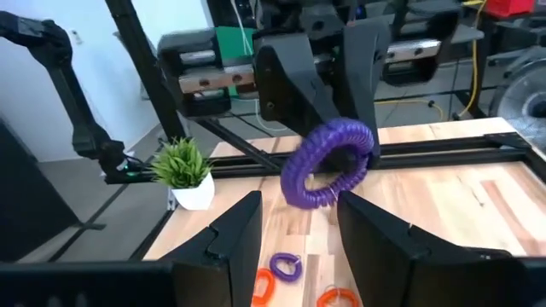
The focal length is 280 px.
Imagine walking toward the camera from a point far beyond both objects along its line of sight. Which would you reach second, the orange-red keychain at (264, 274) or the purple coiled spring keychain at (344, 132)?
the purple coiled spring keychain
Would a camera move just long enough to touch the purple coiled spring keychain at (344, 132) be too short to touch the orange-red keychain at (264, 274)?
yes
